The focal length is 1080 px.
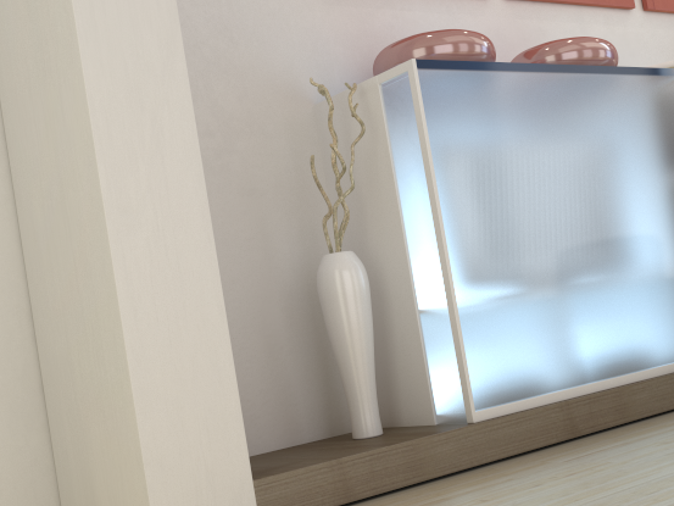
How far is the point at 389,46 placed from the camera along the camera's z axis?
4.50 m

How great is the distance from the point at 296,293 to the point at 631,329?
1.45 metres

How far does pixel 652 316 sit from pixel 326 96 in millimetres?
1733

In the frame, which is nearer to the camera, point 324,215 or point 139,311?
point 139,311

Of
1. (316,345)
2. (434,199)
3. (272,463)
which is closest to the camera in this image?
(272,463)

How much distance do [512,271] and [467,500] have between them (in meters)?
1.20

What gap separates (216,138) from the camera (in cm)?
436

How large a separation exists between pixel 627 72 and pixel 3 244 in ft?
9.12

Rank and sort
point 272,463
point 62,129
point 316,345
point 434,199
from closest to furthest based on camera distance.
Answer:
point 62,129
point 272,463
point 434,199
point 316,345

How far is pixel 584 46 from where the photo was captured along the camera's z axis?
4848 millimetres

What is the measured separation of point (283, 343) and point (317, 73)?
3.90 feet

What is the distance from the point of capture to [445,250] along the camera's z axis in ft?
13.3

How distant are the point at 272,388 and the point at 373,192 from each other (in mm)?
885

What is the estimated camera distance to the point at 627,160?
475 cm

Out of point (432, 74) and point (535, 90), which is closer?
point (432, 74)

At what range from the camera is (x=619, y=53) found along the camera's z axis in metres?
5.91

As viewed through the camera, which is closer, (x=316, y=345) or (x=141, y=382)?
(x=141, y=382)

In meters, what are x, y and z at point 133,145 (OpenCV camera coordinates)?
(-0.62, -0.33, 3.36)

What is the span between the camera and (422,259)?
13.7ft

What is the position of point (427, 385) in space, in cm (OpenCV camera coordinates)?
(35, 52, 420)

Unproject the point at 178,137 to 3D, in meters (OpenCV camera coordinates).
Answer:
(-0.50, -0.36, 3.45)

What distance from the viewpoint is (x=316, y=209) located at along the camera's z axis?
4.58 m

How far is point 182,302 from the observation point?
3.37m
